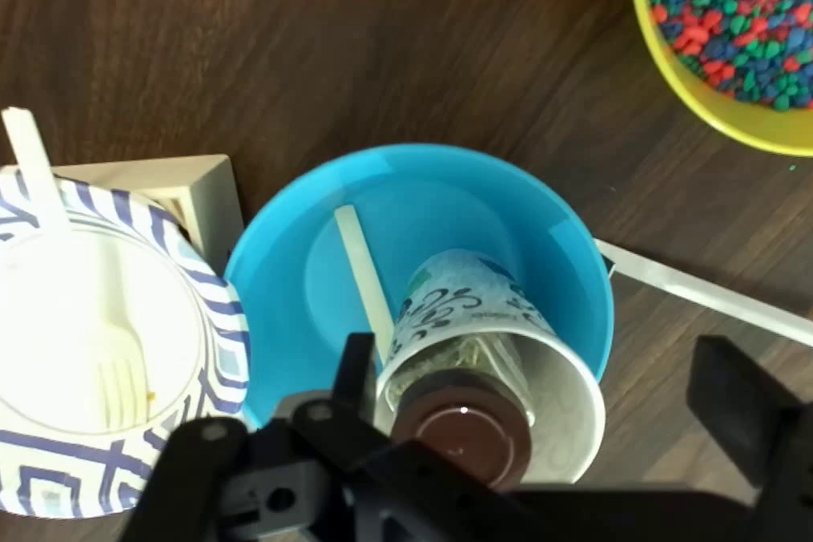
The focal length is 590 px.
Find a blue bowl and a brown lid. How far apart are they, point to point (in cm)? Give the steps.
Blue bowl: pixel (440, 199), depth ≈ 29.7 cm
Brown lid: pixel (458, 414), depth ≈ 17.6 cm
Offset across the image ≈ 8.3 cm
Depth offset = 29.7 - 17.6 = 12.1 cm
Total distance = sqrt(offset across the image^2 + depth offset^2) = sqrt(8.3^2 + 12.1^2) = 14.7 cm
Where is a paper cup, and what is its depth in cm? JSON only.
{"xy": [465, 299], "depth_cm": 23.1}
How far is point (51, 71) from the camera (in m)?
0.272
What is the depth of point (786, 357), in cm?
35.3
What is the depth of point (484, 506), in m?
0.083
